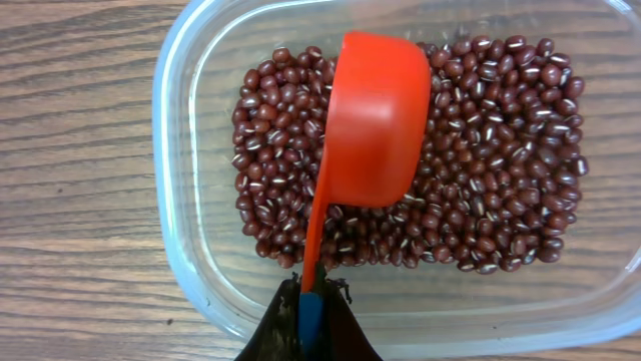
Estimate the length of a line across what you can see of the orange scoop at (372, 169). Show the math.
Real span ≈ 3.1 cm
Edges: (322, 160), (412, 176)
Span in pixels = √((412 − 322)² + (176 − 160)²) = 91 px
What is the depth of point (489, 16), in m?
0.16
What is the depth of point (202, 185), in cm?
16.8
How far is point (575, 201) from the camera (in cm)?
12.2
